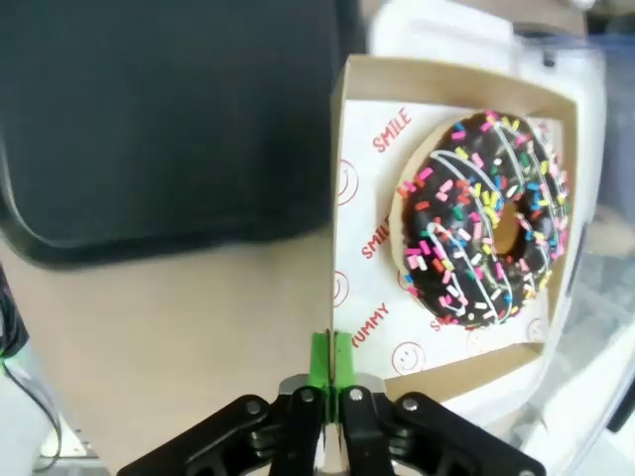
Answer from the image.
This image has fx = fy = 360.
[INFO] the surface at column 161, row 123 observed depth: 20.1 centimeters
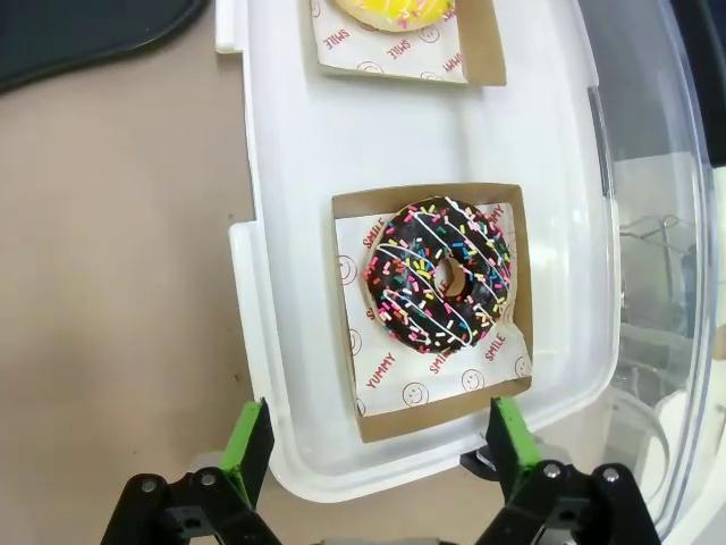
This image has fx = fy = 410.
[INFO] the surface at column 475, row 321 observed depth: 23.4 centimeters
